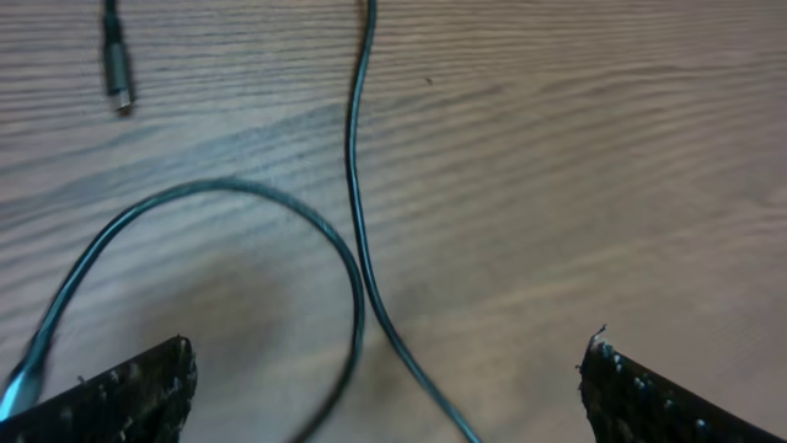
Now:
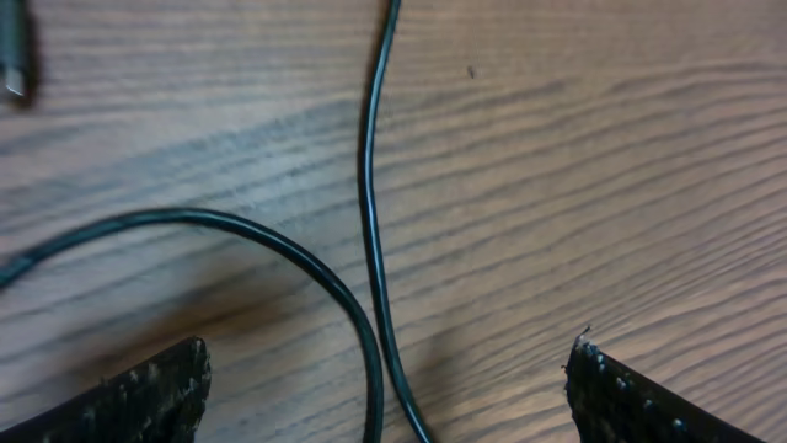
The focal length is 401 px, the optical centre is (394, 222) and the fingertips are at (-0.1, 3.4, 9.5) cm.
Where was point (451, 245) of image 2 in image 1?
[415, 207]
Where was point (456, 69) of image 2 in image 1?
[417, 79]
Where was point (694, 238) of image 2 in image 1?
[609, 206]
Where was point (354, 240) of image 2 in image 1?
[343, 202]
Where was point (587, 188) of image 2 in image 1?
[519, 167]
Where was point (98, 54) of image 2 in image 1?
[169, 77]
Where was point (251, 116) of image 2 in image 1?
[270, 116]
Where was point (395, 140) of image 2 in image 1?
[372, 132]
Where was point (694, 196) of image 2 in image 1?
[609, 173]
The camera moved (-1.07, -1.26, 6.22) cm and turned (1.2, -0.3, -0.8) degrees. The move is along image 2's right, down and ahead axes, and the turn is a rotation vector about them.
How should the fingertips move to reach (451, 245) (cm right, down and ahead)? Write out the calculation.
In image 1: (415, 207)
Lens distortion: small
Corrected for the turn = (415, 207) rotated by (-1.2, 0.3, 0.8) degrees = (417, 216)
Shift in x = 417 − 451 = -34 px
Pixels from centre = 417 − 394 = 23 px
Depth = (focal length × move right − pixels from centre × move ahead) ÷ shift = (401 × (-1.07) − 23 × 6.22) ÷ (-34) = (-429.07 − 143.06) ÷ (-34) = -572.13 ÷ (-34) = 16.8 cm
Right of the camera = (x − centre x) × depth ÷ focal length = (451 − 394) × 16.8 ÷ 401 = 2.4 cm
Down from the camera = (y − centre y) × depth ÷ focal length = (245 − 222) × 16.8 ÷ 401 = 1.0 cm
Offset = (right, down, depth) − fingertips = (2.4, 1.0, 16.8) − (-0.1, 3.4, 9.5) = (2.5, -2.4, 7.3) cm
Between the fingers? no
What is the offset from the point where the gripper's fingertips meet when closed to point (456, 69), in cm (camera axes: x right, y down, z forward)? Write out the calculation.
In image 1: (417, 79)
Lens distortion: small
Corrected for the turn = (417, 79) rotated by (-1.2, 0.3, 0.8) degrees = (421, 89)
Shift in x = 421 − 456 = -35 px
Pixels from centre = 421 − 394 = 27 px
Depth = (focal length × move right − pixels from centre × move ahead) ÷ shift = (401 × (-1.07) − 27 × 6.22) ÷ (-35) = (-429.07 − 167.94) ÷ (-35) = -597.01 ÷ (-35) = 17.1 cm
Right of the camera = (x − centre x) × depth ÷ focal length = (456 − 394) × 17.1 ÷ 401 = 2.6 cm
Down from the camera = (y − centre y) × depth ÷ focal length = (69 − 222) × 17.1 ÷ 401 = -6.5 cm
Offset = (right, down, depth) − fingertips = (2.6, -6.5, 17.1) − (-0.1, 3.4, 9.5) = (2.7, -9.9, 7.6) cm
Between the fingers? no
